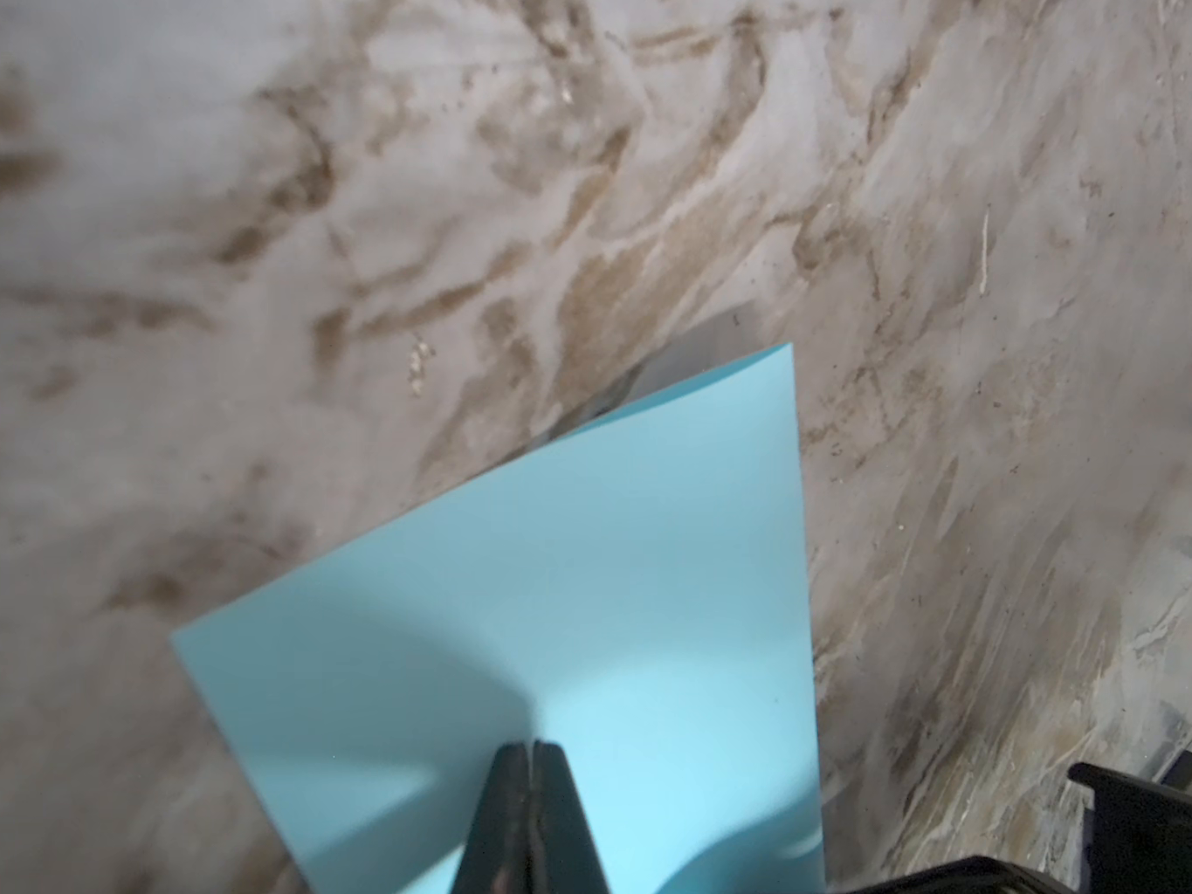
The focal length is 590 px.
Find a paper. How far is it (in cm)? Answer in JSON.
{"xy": [569, 575], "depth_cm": 9.5}
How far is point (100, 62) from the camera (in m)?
0.055
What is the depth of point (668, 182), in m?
0.091
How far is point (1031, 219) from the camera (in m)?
0.151
